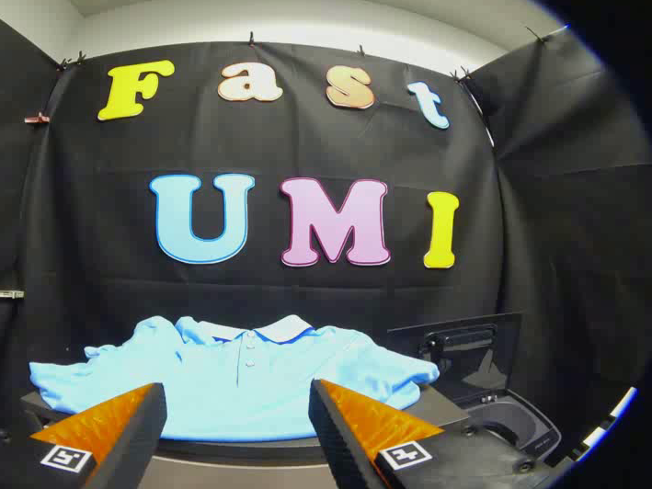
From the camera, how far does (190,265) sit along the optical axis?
2.713ft

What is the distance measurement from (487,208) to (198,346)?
117.7 centimetres

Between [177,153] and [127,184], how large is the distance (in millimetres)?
204

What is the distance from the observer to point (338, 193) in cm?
96.5

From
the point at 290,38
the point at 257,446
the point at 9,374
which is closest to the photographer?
the point at 257,446

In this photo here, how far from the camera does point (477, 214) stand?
1087 millimetres

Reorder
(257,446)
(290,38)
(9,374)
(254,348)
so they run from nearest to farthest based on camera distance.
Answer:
(257,446)
(254,348)
(9,374)
(290,38)

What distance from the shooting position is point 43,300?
667mm

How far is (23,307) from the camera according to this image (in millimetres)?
636

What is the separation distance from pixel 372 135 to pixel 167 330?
3.162 feet

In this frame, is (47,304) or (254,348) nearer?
(254,348)

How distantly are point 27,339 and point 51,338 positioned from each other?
0.456 feet

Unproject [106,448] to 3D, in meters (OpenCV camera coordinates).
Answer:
(-0.065, 0.079, 0.056)

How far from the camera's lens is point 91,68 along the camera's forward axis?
771mm

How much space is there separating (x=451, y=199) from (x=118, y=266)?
1.186 m

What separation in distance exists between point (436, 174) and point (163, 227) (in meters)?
0.979

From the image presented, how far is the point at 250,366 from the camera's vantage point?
0.291 m

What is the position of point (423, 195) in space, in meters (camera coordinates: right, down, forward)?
(0.360, -0.200, 1.041)

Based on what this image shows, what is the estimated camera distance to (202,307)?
0.827 m

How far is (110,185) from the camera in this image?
77.7cm

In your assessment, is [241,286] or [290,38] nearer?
[241,286]

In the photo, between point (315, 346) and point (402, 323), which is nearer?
point (315, 346)

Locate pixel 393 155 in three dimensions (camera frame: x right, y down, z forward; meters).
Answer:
(0.257, -0.358, 1.029)
